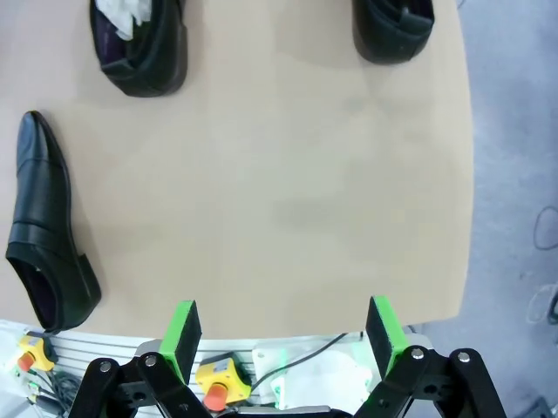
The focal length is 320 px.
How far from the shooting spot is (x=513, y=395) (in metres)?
1.50

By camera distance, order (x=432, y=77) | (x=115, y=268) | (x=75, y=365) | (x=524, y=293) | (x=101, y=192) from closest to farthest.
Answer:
(x=432, y=77) < (x=101, y=192) < (x=115, y=268) < (x=75, y=365) < (x=524, y=293)

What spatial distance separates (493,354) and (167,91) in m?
1.98

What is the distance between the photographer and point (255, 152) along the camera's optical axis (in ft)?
1.05

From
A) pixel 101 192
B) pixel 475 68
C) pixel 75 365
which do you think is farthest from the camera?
pixel 475 68

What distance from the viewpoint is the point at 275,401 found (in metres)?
0.52

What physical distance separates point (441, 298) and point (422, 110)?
228 mm

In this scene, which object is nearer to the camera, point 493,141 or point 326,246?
point 326,246

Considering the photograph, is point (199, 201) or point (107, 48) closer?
point (107, 48)

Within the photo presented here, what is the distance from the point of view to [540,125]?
42.85 inches

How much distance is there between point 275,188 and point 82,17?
1.065 ft

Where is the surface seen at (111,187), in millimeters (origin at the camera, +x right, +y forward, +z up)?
(-195, 336, 33)

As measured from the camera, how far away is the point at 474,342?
1.38m

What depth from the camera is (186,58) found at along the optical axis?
11.22 inches

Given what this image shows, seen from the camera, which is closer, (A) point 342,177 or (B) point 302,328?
(A) point 342,177

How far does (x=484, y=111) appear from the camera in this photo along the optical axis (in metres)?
1.10

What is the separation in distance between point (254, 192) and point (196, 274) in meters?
0.12

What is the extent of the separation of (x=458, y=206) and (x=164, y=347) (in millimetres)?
336

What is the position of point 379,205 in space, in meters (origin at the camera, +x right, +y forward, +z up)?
(0.108, 0.327, 0.011)

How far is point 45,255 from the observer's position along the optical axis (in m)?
0.28

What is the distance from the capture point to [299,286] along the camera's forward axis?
356 mm

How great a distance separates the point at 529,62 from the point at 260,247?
157.0 centimetres

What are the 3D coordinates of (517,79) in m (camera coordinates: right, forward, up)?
(1.087, 1.047, 0.618)
